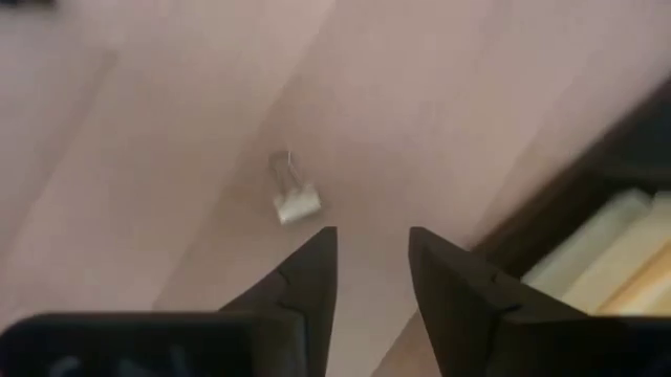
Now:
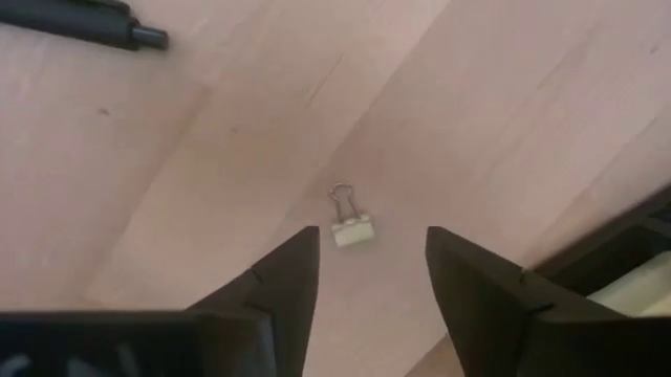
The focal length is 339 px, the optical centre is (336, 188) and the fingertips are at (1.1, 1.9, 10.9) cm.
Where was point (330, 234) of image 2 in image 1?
[272, 208]
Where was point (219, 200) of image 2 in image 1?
[140, 182]
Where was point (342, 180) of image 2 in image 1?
[278, 147]
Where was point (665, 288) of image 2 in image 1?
[623, 228]
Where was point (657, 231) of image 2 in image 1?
[608, 175]
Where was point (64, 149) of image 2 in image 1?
out of view
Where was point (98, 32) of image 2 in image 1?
out of view
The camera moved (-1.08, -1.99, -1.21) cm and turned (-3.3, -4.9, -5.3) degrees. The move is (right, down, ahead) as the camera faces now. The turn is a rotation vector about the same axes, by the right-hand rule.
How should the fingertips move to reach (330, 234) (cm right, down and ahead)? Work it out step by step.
Same point in image 1: (272, 208)
Lens distortion: small
With the camera's turn undone = (272, 208) rotated by (3.3, 4.9, 5.3) degrees = (301, 184)
Parallax in y = 184 - 234 = -50 px
Pixels from centre = 184 - 188 = -4 px
Depth = (focal length × move down - pixels from centre × move ahead) / parallax = (339 × (-1.99) - (-4) × (-1.21)) / (-50) = (-674.61 - 4.84) / (-50) = -679.45 / (-50) = 13.6 cm
Right of the camera = (x - centre x) × depth / focal length = (330 - 336) × 13.6 / 339 = -0.2 cm
Down from the camera = (y - centre y) × depth / focal length = (234 - 188) × 13.6 / 339 = 1.8 cm
Offset = (right, down, depth) - fingertips = (-0.2, 1.8, 13.6) - (1.1, 1.9, 10.9) = (-1.3, -0.1, 2.7) cm
Between the fingers? no
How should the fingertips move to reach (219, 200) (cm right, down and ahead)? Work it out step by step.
Same point in image 1: (140, 182)
Lens distortion: small
With the camera's turn undone = (140, 182) rotated by (3.3, 4.9, 5.3) degrees = (178, 147)
Parallax in y = 147 - 200 = -53 px
Pixels from centre = 147 - 188 = -41 px
Depth = (focal length × move down - pixels from centre × move ahead) / parallax = (339 × (-1.99) - (-41) × (-1.21)) / (-53) = (-674.61 - 49.61) / (-53) = -724.22 / (-53) = 13.7 cm
Right of the camera = (x - centre x) × depth / focal length = (219 - 336) × 13.7 / 339 = -4.7 cm
Down from the camera = (y - centre y) × depth / focal length = (200 - 188) × 13.7 / 339 = 0.5 cm
Offset = (right, down, depth) - fingertips = (-4.7, 0.5, 13.7) - (1.1, 1.9, 10.9) = (-5.8, -1.4, 2.8) cm
Between the fingers? no
